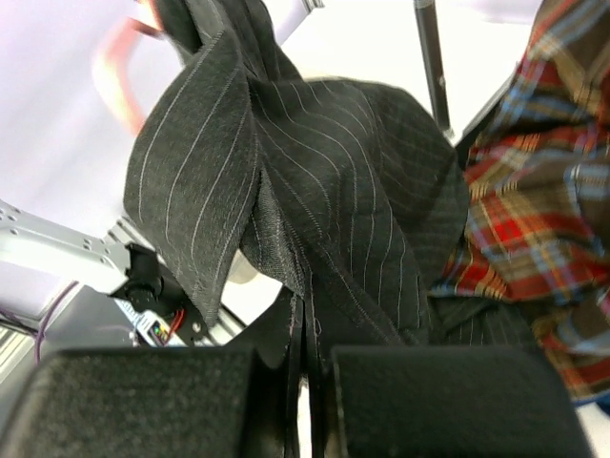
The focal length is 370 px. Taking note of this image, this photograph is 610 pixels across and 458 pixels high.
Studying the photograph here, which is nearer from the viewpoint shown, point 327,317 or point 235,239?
point 327,317

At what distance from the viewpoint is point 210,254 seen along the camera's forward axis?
123mm

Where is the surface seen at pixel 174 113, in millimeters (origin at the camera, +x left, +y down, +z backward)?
(44, -39, -122)

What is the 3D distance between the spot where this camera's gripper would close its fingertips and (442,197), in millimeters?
247

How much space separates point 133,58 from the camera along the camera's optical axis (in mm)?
735

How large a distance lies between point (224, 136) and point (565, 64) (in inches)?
13.95

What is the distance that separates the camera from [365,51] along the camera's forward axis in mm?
800

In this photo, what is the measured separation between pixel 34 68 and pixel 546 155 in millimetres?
781

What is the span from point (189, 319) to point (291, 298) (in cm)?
57.5

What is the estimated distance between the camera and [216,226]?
0.121 metres

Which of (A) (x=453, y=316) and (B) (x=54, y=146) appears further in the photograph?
(B) (x=54, y=146)

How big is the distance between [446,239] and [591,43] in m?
0.200

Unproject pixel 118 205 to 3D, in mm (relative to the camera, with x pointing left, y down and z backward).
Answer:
(436, -63, -851)

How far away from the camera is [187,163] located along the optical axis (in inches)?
4.75

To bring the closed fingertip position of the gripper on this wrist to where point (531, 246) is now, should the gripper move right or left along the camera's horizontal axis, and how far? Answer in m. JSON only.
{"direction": "right", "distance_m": 0.189}

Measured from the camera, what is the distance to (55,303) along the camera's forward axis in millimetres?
792

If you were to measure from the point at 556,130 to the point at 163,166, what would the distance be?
40.2 cm

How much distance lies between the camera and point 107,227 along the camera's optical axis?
853 mm

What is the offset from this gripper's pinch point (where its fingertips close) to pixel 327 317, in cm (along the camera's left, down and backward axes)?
(-0.7, 0.3, 5.1)

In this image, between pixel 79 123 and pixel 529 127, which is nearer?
pixel 529 127

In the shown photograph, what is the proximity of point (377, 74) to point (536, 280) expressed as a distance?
567mm

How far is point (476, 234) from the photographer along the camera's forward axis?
351mm

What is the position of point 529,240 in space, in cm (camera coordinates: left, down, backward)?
(-18.6, 0.7, -31.2)

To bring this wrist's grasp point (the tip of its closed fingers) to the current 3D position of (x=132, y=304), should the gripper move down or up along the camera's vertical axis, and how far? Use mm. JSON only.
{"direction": "down", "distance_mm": 94}

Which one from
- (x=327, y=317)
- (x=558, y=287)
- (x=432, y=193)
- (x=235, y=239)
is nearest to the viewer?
(x=327, y=317)

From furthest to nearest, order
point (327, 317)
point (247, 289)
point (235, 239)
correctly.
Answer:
point (247, 289), point (235, 239), point (327, 317)

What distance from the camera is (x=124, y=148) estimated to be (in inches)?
31.60
